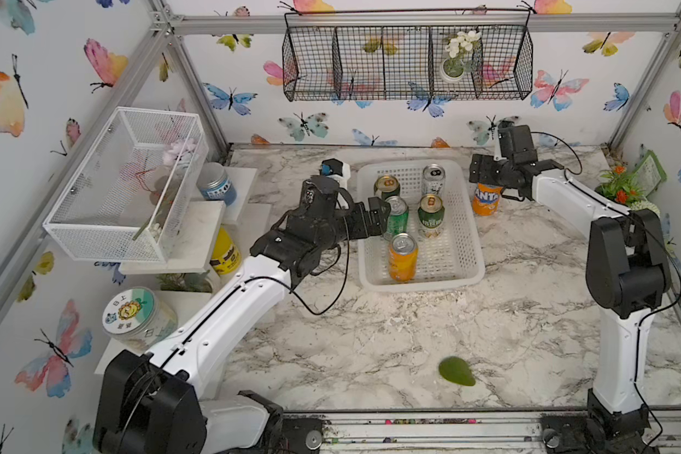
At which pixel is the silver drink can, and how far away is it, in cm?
(433, 175), 97.5 cm
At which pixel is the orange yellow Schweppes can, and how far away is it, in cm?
(403, 248), 88.6 cm
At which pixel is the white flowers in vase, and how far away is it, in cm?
(452, 68), 97.6 cm
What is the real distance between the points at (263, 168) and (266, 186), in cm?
6.9
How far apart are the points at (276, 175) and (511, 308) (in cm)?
71.3
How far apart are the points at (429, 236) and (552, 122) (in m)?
0.505
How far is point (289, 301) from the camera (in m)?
0.928
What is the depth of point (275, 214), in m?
1.084
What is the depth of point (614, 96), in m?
1.127
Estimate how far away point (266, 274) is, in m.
0.531
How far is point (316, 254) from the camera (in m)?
0.605
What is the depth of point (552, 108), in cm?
115.4
